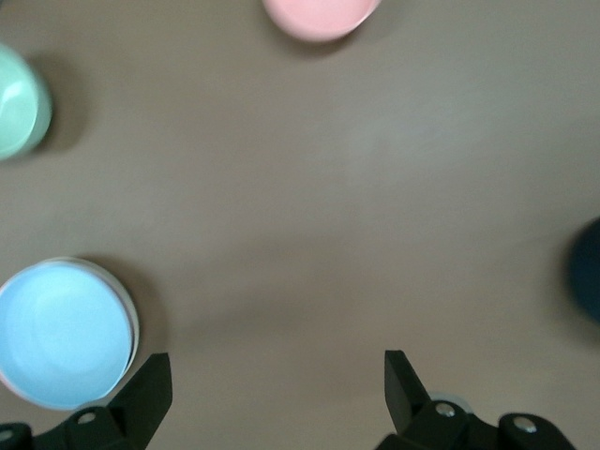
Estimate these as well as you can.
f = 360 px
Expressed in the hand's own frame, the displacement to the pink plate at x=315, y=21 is 30 millimeters right, 282 millimeters up and 323 millimeters forward.
